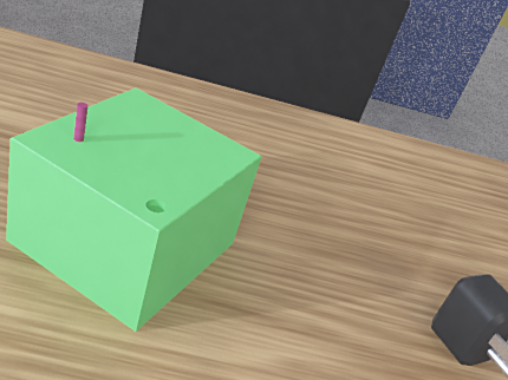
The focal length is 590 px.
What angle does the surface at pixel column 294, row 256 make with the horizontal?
about 0°
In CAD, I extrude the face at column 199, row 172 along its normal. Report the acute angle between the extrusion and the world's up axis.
about 0°
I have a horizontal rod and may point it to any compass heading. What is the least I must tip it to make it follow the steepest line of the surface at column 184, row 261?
about 90°
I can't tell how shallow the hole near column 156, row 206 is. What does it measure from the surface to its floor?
about 3 millimetres
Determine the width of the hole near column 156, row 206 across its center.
about 8 millimetres
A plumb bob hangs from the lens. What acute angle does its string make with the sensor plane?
about 34°
